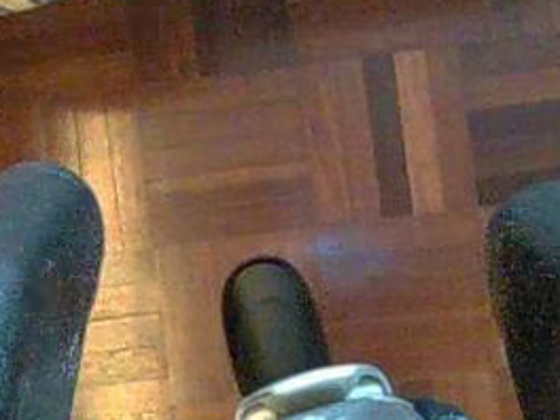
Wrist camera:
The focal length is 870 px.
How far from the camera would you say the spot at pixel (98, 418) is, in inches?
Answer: Around 27.1 inches.
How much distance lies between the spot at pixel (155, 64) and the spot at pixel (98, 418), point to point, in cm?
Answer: Looks like 28.7 centimeters.
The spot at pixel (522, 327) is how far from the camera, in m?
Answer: Looks like 0.097 meters.
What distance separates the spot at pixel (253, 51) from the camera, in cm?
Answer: 68.1 centimeters, roughly.
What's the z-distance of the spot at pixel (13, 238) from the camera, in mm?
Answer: Approximately 80 millimeters.
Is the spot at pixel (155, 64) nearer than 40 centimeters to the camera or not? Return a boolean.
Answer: False
